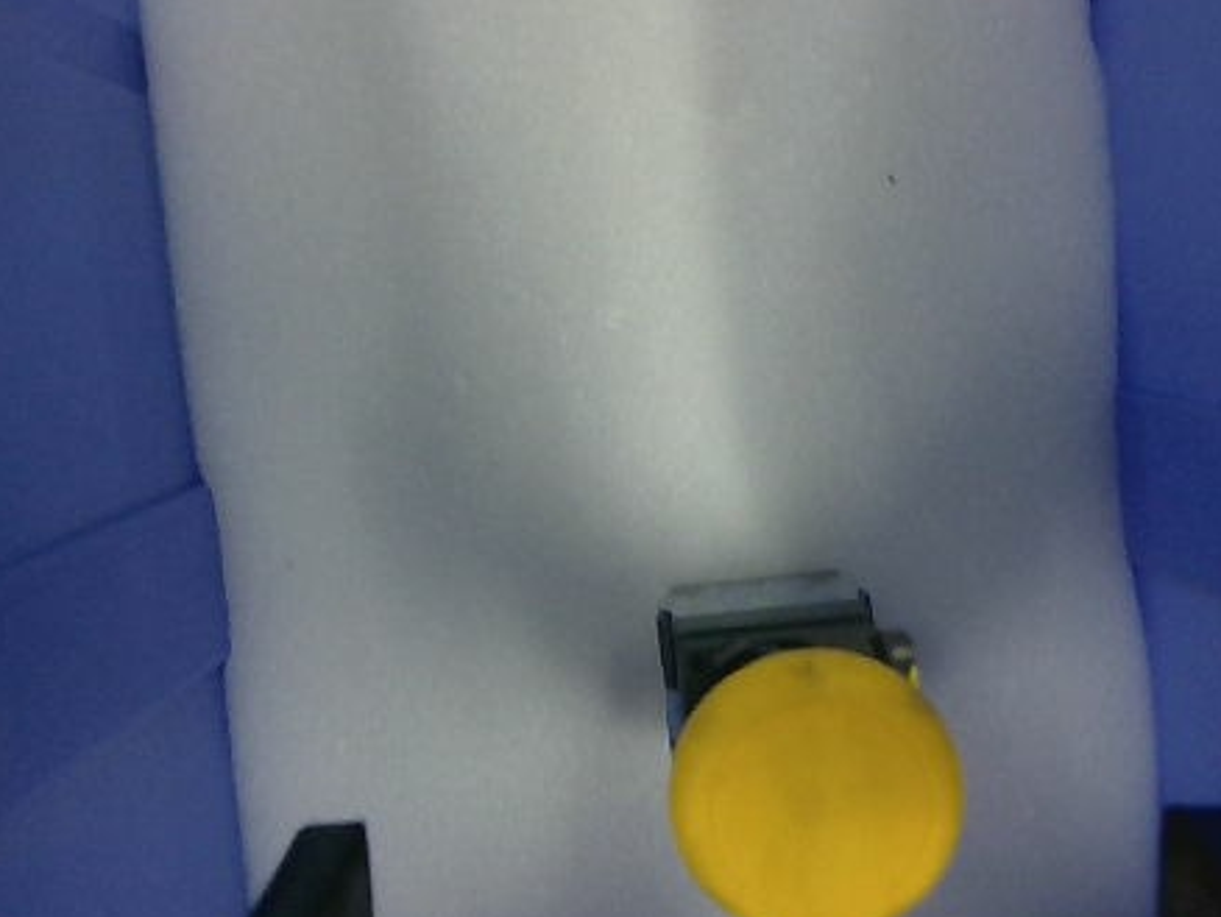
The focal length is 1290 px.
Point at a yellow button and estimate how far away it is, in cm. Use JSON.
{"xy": [818, 787], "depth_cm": 16.3}
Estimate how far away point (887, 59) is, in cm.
23.6
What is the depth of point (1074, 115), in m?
0.236
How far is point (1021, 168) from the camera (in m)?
0.237
